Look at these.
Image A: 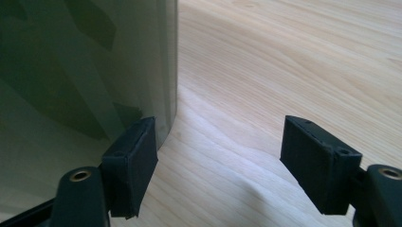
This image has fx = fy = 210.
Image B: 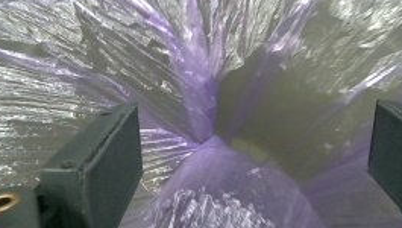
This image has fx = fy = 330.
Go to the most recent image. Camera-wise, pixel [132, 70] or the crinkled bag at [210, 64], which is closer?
pixel [132, 70]

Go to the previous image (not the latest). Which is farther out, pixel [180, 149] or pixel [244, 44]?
Pixel [244, 44], it's more distant.

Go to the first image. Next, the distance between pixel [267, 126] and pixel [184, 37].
Around 12.9 centimetres.

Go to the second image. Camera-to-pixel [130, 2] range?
Roughly 13.4 centimetres from the viewpoint.

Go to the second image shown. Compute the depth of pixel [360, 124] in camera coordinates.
Looks like 15.7 centimetres.

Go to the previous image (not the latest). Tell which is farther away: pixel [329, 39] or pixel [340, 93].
Pixel [329, 39] is further away.

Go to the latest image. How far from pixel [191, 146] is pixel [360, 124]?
About 8.4 centimetres, straight-line.

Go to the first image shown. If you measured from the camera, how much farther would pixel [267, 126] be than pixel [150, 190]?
2.9 centimetres behind.

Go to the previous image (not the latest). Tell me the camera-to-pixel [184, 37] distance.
About 21.6 centimetres from the camera.

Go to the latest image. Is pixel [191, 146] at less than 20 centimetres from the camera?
Yep.

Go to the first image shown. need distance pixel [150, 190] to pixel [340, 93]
Approximately 16.7 centimetres.

